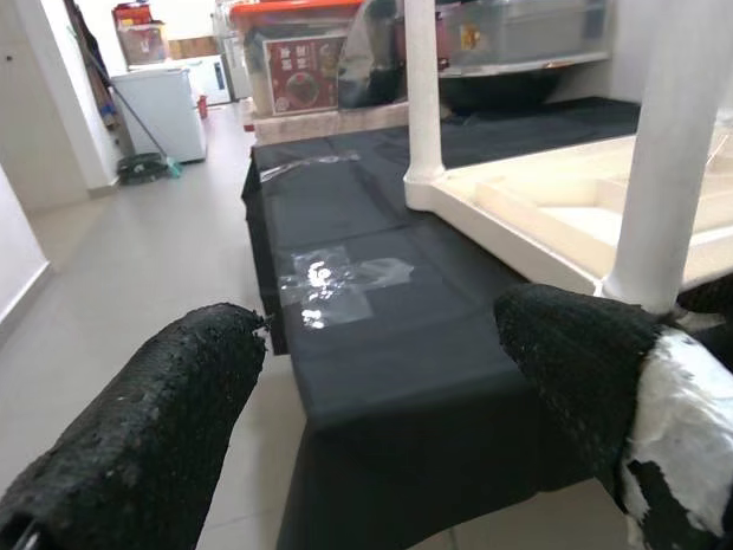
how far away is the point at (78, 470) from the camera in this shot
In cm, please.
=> About 5.9 cm.
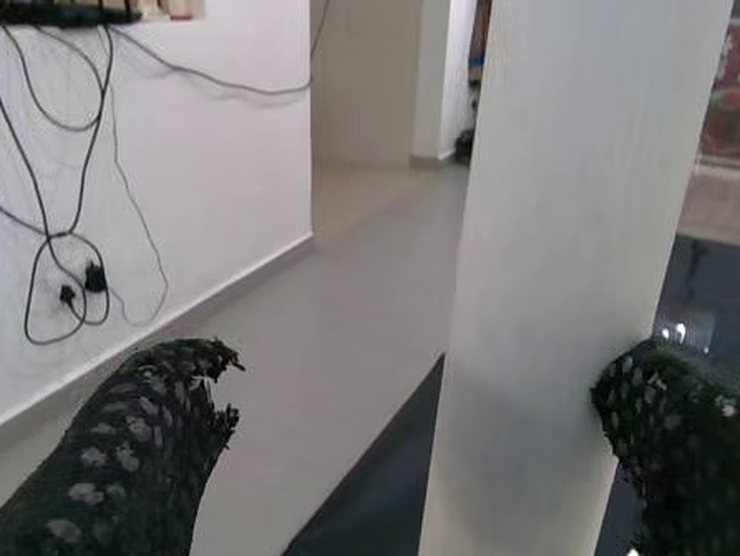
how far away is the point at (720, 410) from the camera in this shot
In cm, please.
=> About 7.4 cm.
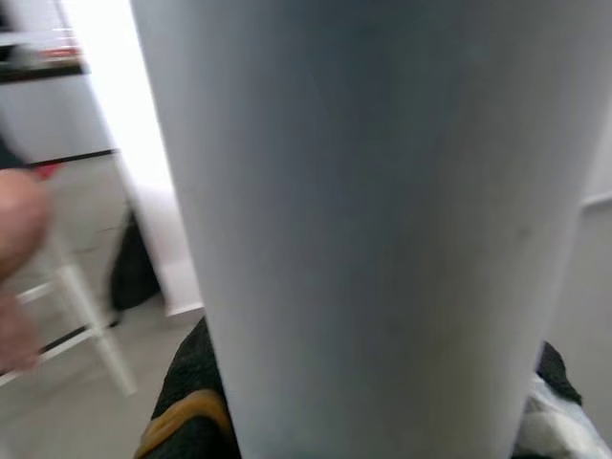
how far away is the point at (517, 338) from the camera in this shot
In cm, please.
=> About 6.0 cm.
